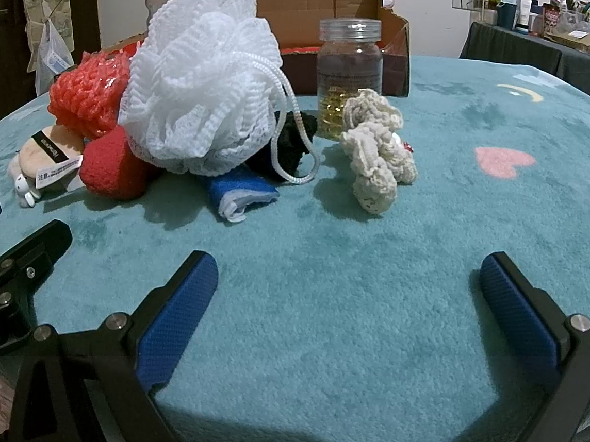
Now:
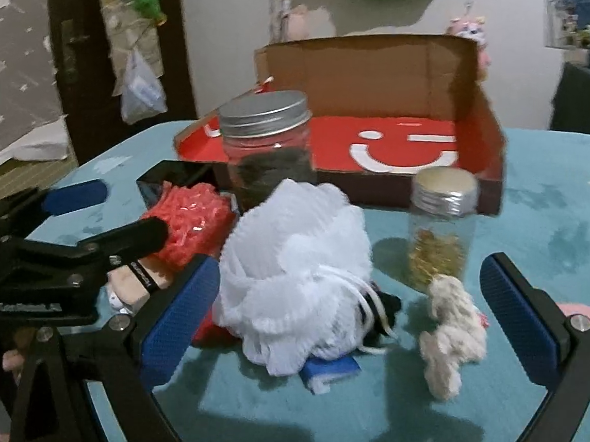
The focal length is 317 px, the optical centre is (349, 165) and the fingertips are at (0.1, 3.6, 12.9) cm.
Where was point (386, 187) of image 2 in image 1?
[294, 70]
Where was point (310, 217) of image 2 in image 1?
[226, 6]
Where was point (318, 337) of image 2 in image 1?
[228, 107]
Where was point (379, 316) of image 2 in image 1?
[293, 116]
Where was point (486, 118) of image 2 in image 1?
[388, 15]
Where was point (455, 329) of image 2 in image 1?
[377, 125]
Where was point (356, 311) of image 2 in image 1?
[269, 101]
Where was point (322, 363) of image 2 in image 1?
[235, 178]
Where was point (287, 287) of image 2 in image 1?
[199, 52]
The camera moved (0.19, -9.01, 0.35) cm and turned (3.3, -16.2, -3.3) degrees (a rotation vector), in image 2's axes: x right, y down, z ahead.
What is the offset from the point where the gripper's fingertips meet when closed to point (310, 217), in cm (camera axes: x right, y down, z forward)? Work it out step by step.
In image 1: (226, 6)
Lens distortion: too large to triangulate
Depth ≈ 13.1 cm
Right of the camera = (x − centre x) × depth / focal length = (310 − 349) × 13.1 / 317 = -1.6 cm
Down from the camera = (y − centre y) × depth / focal length = (217 − 165) × 13.1 / 317 = 2.1 cm
From the fingertips = (right, down, depth) − fingertips = (-1.6, 2.1, 13.1) − (0.1, 3.6, 12.9) = (-1.7, -1.5, 0.2) cm
Would the fingertips close on that exact spot? maybe
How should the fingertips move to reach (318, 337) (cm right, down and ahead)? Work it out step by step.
In image 1: (228, 107)
Lens distortion: too large to triangulate
Depth ≈ 12.0 cm
Right of the camera ≈ -1.3 cm
Down from the camera ≈ 7.3 cm
From the fingertips = (right, down, depth) − fingertips = (-1.3, 7.3, 12.0) − (0.1, 3.6, 12.9) = (-1.4, 3.7, -0.9) cm
Would the fingertips close on that exact spot? no
